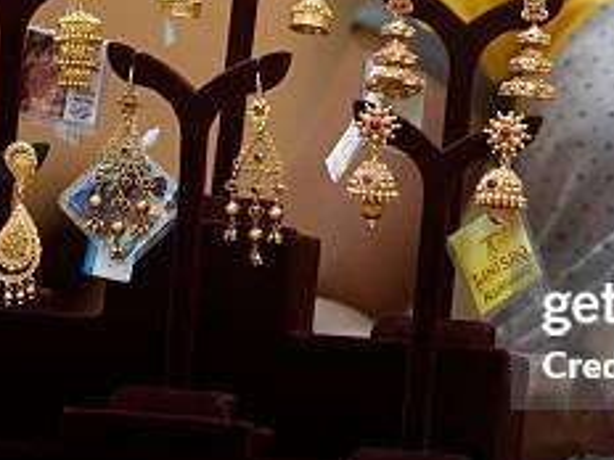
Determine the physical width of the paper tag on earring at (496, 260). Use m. Roughly 0.031 m
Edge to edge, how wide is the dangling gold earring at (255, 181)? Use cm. Roughly 2.3 cm
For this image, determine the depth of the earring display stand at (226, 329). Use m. Roughly 1.484 m
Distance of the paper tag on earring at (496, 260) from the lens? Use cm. Roughly 149.5 cm
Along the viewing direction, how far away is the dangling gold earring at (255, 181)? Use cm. Roughly 150.2 cm
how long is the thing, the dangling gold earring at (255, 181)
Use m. Roughly 0.075 m
